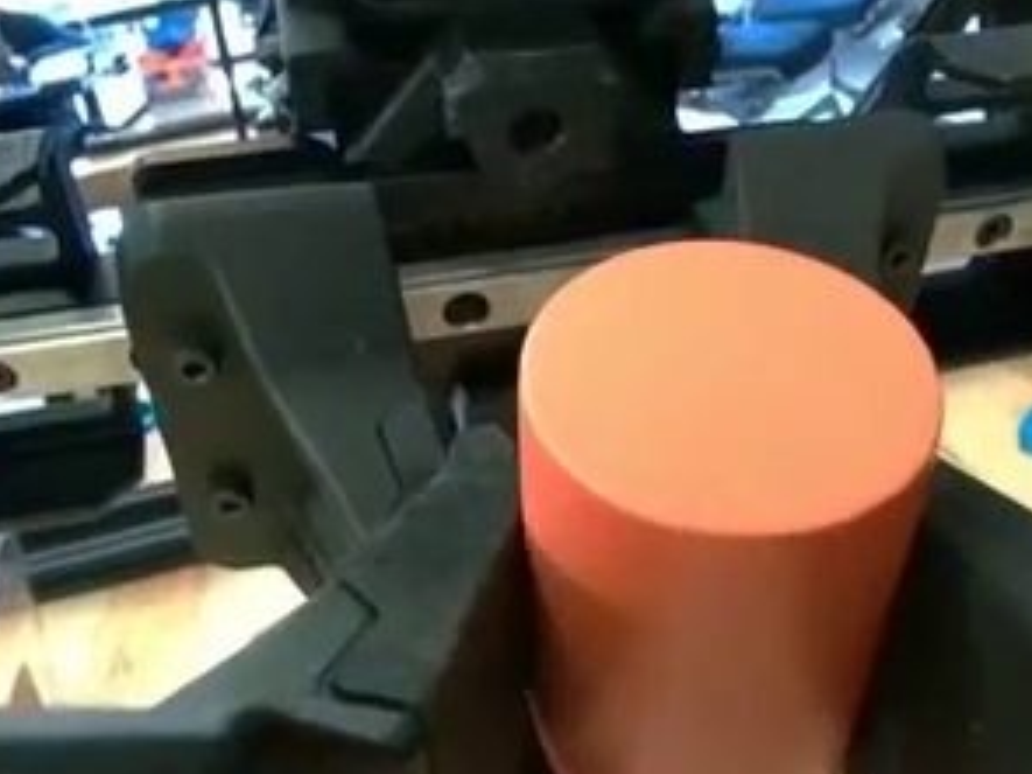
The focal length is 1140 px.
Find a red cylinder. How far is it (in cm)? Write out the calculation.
Location: (729, 394)
Edges: (536, 577), (897, 577)
Size in pixels = 897 − 536 = 361 px
Actual size ≈ 2.5 cm
Depth = focal length × actual size / size in pixels = 1140 × 2.5 / 361 = 7.9 cm
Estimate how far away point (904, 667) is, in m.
0.088
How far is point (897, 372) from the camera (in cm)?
7.9
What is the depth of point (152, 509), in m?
0.641
